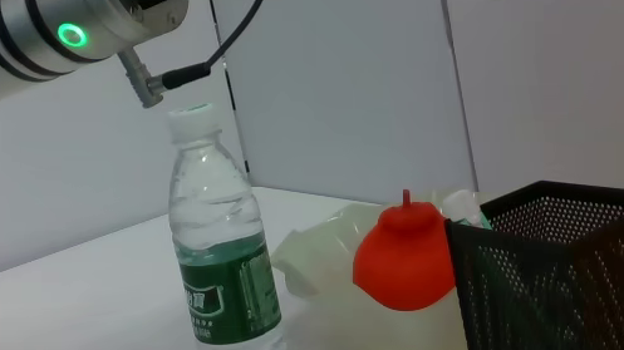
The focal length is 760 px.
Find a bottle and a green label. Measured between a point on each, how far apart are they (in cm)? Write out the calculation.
Bottle: pixel (215, 216), depth ≈ 48.2 cm
Green label: pixel (231, 297), depth ≈ 48.4 cm
Offset in the image plane ≈ 5.3 cm
Depth offset = 48.4 − 48.2 = 0.2 cm
Straight-line distance = √(offset in the image plane² + depth offset²) = √(5.3² + 0.2²) = 5.3 cm
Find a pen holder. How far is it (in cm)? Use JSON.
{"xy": [539, 277], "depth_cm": 33.8}
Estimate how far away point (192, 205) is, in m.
0.485
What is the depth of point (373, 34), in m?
0.770
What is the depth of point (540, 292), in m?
0.339
